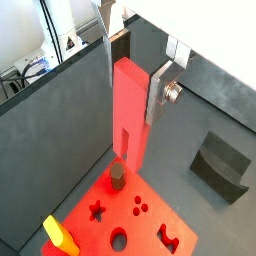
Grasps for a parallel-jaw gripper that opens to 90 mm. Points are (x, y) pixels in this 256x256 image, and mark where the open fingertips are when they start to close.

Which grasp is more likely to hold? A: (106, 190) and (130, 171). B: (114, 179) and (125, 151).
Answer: A

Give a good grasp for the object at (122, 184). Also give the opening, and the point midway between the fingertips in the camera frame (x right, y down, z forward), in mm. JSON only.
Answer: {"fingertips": [[106, 180], [128, 176]], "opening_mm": 53, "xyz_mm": [-17, 87, 365]}

